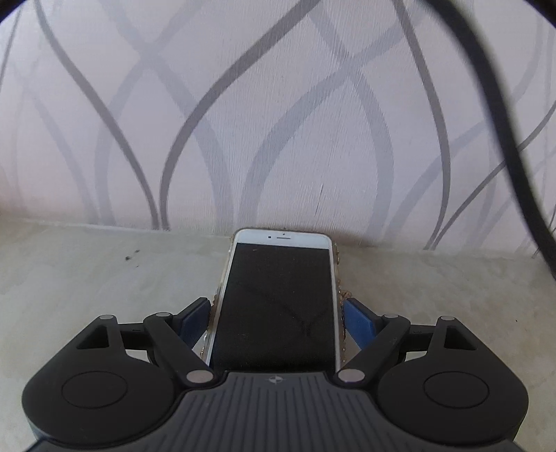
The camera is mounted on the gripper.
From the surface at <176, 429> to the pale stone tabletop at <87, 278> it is 6 in.
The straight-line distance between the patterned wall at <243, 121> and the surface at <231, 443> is 6 in.
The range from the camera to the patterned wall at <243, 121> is 6 in.
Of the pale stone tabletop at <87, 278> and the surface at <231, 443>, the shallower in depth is the surface at <231, 443>.
